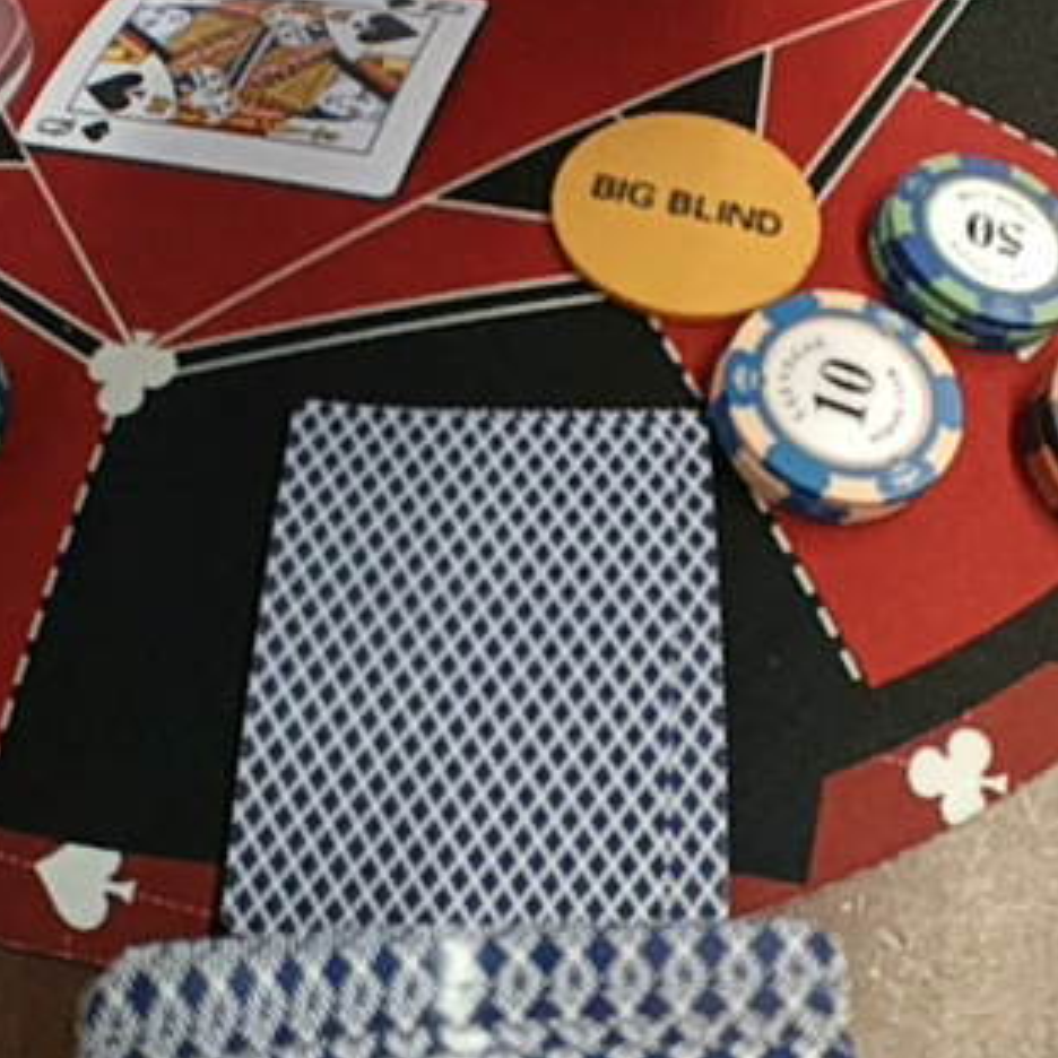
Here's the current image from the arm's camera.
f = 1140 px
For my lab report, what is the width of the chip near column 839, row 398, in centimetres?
3.9 centimetres.
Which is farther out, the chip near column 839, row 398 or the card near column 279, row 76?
The card.
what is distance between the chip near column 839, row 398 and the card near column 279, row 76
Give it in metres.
0.131 metres.
